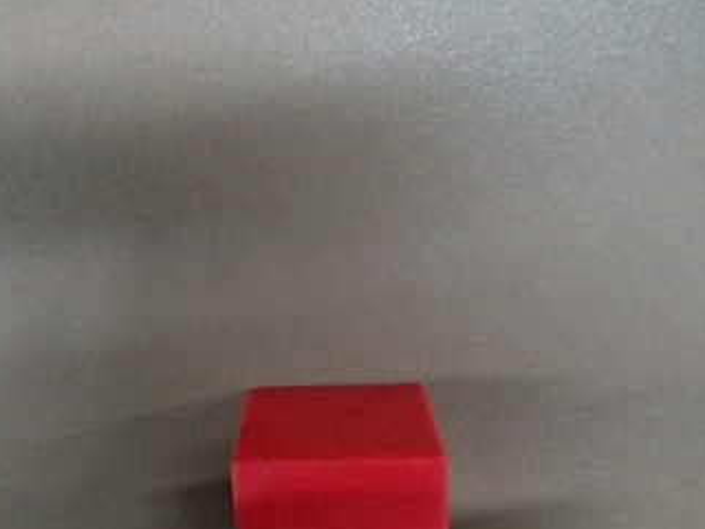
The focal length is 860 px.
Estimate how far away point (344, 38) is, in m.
0.152
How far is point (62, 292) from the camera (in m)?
0.165
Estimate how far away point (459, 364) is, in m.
0.168
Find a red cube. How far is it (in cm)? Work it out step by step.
Pixel: (340, 463)
Edge pixels: (237, 516), (446, 511)
Apparent size = √((446 - 237)² + (516 - 511)²) = 209 px
Actual size ≈ 3.5 cm
Depth = focal length · actual size / apparent size = 860 · 3.5 / 209 = 14.4 cm
